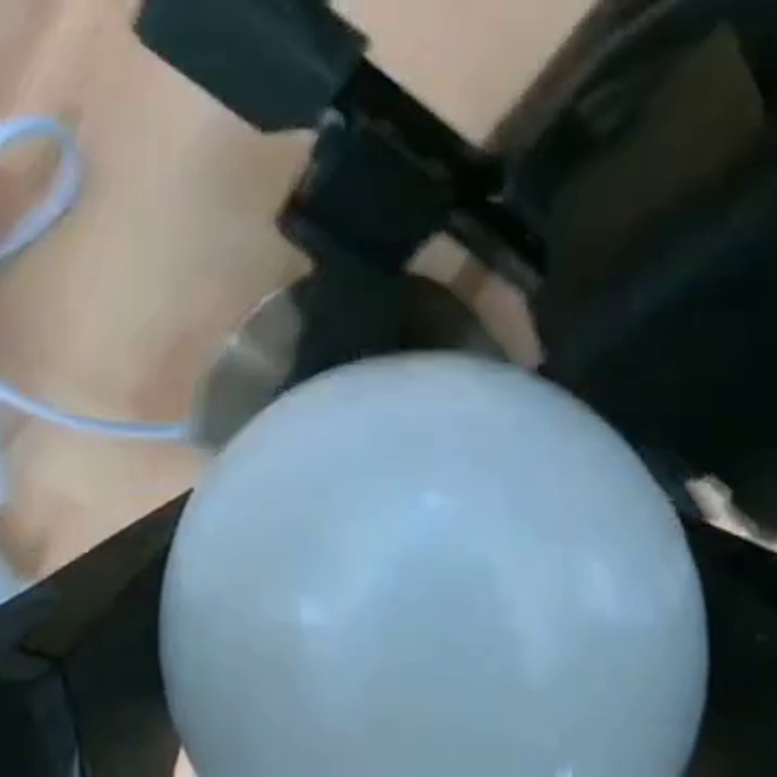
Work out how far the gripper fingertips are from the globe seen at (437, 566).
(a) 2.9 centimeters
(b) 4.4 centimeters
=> b
